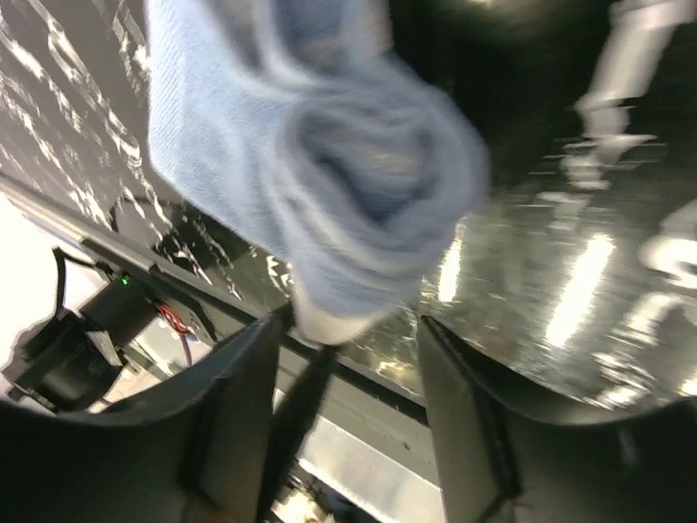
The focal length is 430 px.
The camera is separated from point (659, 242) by 0.117 metres.
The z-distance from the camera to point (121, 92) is 0.220 metres.
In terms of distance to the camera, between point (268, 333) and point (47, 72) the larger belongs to point (47, 72).
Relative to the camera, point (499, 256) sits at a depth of 0.154 metres.
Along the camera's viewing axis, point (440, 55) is 0.114 metres out.
